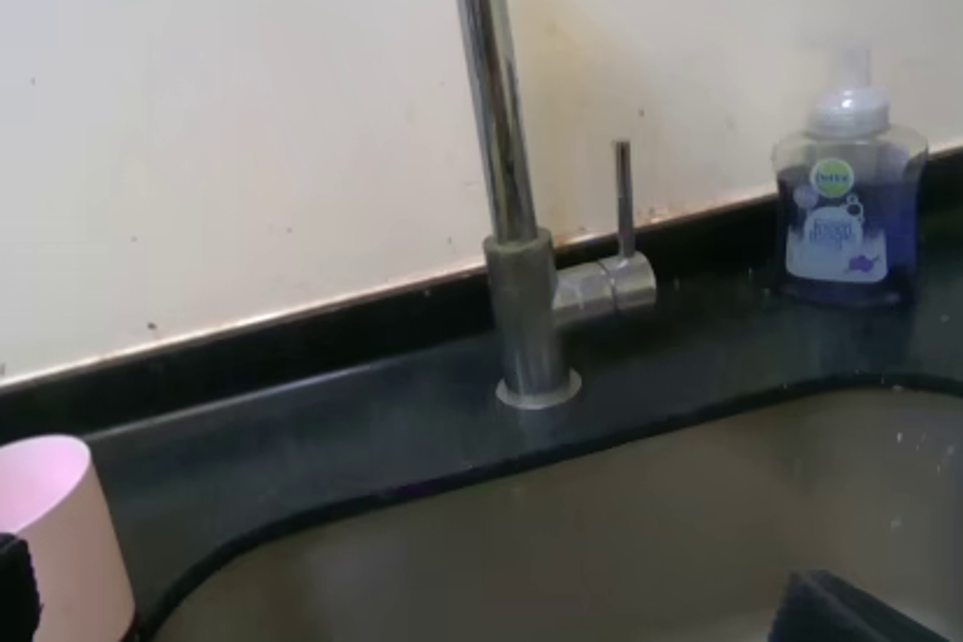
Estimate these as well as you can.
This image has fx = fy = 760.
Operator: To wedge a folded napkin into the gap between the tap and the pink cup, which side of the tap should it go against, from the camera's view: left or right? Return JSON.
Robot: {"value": "left"}
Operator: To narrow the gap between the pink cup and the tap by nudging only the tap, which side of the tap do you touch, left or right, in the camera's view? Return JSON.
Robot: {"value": "right"}
